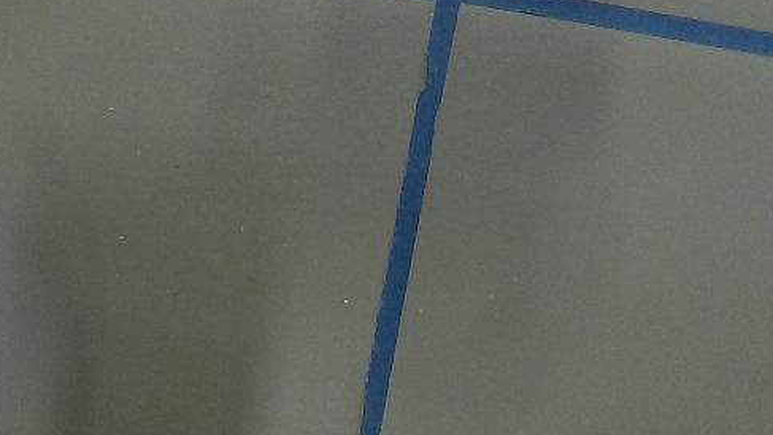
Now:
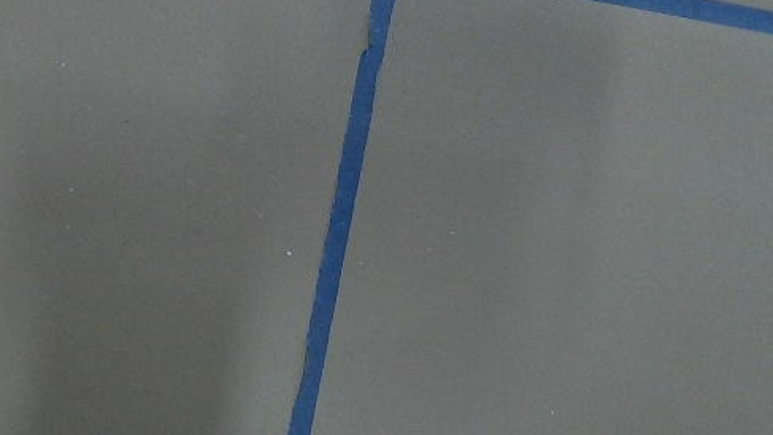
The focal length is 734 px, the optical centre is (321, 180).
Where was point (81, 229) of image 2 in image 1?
[131, 278]
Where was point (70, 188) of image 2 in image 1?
[119, 236]
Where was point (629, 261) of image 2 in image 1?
[699, 306]
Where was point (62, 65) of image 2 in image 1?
[110, 110]
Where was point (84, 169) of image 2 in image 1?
[134, 216]
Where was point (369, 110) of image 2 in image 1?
[427, 153]
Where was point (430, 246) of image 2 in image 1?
[493, 293]
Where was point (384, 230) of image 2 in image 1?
[445, 277]
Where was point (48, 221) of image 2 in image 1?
[97, 270]
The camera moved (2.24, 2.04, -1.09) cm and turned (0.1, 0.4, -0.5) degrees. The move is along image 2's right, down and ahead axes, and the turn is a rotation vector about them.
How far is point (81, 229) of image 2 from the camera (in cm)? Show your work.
Match in image 1: (131, 278)
Lens distortion: small
Without the rotation = (131, 278) rotated by (-0.1, -0.4, 0.5) degrees = (125, 278)
Parallax in y = 278 - 229 = 49 px
Pixels from centre = 278 - 180 = 98 px
Depth = (focal length * move down - pixels from centre * move ahead) / parallax = (734 * 2.04 - 98 * (-1.09)) / 49 = (1497.36 - (-106.82)) / 49 = 1604.18 / 49 = 32.7 cm
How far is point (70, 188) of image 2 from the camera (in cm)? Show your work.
Match in image 1: (119, 236)
Lens distortion: small
Without the rotation = (119, 236) rotated by (-0.1, -0.4, 0.5) degrees = (113, 236)
Parallax in y = 236 - 188 = 48 px
Pixels from centre = 236 - 180 = 56 px
Depth = (focal length * move down - pixels from centre * move ahead) / parallax = (734 * 2.04 - 56 * (-1.09)) / 48 = (1497.36 - (-61.04)) / 48 = 1558.4 / 48 = 32.5 cm
